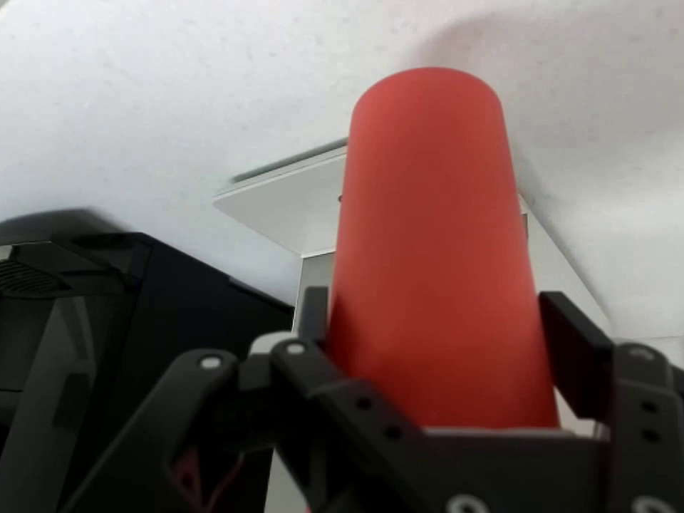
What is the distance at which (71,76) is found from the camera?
284 millimetres

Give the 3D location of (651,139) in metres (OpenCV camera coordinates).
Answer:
(0.162, -0.061, 0.275)

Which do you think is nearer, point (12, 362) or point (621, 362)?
point (621, 362)

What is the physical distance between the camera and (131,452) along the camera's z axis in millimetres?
87

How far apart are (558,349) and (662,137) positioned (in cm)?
18.5

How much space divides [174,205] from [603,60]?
0.307m

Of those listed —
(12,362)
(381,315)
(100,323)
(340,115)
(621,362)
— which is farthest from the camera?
(12,362)

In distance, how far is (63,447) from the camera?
382 millimetres

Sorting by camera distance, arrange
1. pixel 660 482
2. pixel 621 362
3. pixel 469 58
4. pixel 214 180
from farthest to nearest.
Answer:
pixel 214 180
pixel 469 58
pixel 621 362
pixel 660 482

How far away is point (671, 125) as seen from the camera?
0.868 ft

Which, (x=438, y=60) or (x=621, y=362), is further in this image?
(x=438, y=60)

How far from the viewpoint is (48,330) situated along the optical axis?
446 mm

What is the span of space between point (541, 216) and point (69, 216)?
15.07 inches

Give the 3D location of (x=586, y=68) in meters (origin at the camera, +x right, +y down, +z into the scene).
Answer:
(0.110, -0.085, 0.237)

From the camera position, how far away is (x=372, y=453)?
82 mm

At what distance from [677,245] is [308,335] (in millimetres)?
349

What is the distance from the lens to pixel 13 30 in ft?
0.849

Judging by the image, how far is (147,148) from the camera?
0.340 m

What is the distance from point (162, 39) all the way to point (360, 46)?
0.096 meters

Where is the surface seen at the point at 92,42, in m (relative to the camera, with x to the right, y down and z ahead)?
(-0.124, -0.106, 0.259)

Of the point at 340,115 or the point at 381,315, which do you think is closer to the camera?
the point at 381,315

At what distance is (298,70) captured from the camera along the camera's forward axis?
26.0cm

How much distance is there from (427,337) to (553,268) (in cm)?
25.2
